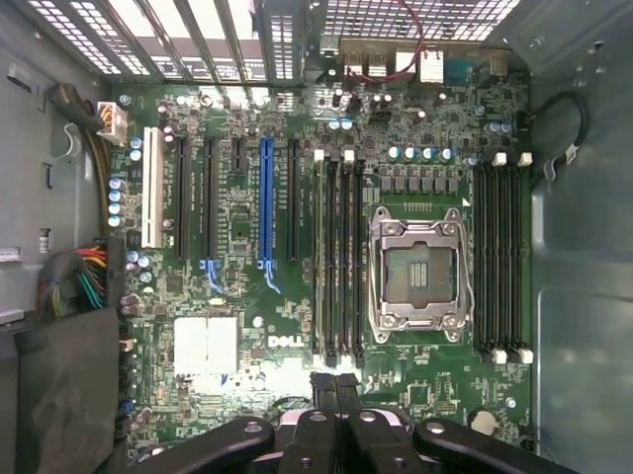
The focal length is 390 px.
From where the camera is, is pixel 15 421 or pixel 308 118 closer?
pixel 15 421

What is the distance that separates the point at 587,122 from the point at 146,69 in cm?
30.0

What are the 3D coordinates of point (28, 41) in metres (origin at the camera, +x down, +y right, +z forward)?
(-0.109, -0.157, 0.210)

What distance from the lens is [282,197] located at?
29.5 cm

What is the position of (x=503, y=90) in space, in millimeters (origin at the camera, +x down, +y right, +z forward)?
(-121, 150, 308)

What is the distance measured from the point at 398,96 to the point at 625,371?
9.21 inches

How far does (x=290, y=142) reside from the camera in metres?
0.292

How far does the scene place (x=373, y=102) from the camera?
293 millimetres

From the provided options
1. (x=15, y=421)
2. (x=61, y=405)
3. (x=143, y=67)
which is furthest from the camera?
(x=143, y=67)

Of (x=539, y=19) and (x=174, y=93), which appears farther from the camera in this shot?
(x=174, y=93)

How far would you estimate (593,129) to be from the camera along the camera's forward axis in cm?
24.6

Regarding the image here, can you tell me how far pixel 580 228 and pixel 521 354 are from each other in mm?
100

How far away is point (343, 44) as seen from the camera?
271mm

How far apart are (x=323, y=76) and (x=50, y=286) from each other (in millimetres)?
232

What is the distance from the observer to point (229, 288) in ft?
0.954

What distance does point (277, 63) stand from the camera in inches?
10.29

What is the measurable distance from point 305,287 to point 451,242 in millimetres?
116

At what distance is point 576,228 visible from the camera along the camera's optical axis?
0.262m

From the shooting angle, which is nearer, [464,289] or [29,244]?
[29,244]

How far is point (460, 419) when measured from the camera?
11.77 inches

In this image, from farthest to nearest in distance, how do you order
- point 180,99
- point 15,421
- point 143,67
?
point 180,99, point 143,67, point 15,421

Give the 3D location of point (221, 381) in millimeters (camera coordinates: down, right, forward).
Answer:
(104, -70, 289)

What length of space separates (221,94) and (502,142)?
0.223 metres
